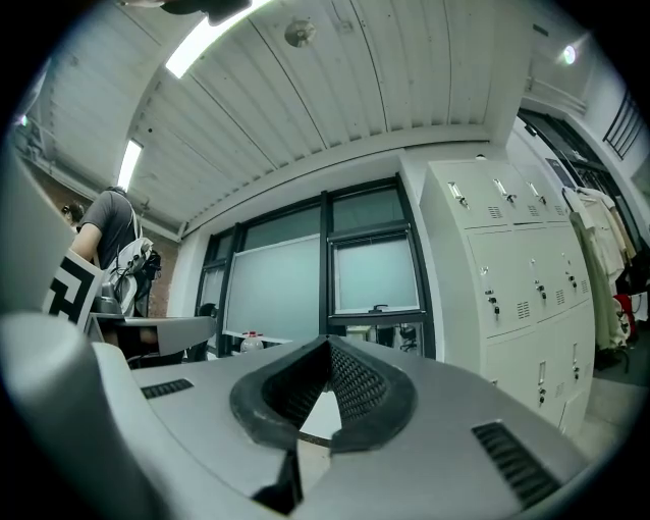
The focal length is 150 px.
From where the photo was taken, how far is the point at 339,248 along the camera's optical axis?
1613mm

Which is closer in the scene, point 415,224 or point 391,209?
point 415,224

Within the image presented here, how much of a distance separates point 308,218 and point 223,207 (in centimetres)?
151.7

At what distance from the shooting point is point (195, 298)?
7.471 feet

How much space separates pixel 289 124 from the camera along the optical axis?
1.297 m

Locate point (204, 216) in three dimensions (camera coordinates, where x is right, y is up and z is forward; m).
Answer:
(-2.320, 0.834, 2.473)

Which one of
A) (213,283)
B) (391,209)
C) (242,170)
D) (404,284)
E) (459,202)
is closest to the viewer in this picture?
(459,202)

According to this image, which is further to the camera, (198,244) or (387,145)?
(198,244)

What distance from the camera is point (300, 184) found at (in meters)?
1.751

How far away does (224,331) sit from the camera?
72.93 inches

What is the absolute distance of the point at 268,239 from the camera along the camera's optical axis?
219.2cm

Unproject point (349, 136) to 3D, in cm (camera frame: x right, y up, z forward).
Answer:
(27.4, 138.3, 143.7)

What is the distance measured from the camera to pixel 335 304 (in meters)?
1.419

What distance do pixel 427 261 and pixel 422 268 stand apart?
3.19 inches

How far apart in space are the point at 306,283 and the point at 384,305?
2.667 feet

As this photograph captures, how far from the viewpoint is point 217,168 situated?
1.694 meters

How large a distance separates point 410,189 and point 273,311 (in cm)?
188.7

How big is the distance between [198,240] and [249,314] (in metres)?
1.955

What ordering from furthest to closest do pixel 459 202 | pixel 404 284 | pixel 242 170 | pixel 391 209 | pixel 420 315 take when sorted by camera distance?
1. pixel 242 170
2. pixel 391 209
3. pixel 404 284
4. pixel 420 315
5. pixel 459 202

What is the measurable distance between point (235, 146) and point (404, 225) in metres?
2.082

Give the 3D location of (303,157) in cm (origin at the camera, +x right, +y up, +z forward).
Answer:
(-27.3, 126.5, 169.1)

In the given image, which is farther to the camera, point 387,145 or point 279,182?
point 279,182

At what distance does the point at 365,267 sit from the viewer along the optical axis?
1.438 m
